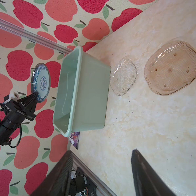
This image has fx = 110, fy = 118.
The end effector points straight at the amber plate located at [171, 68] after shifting 22 cm to the right and 0 cm up.
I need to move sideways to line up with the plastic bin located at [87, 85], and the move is 6 cm to the left.
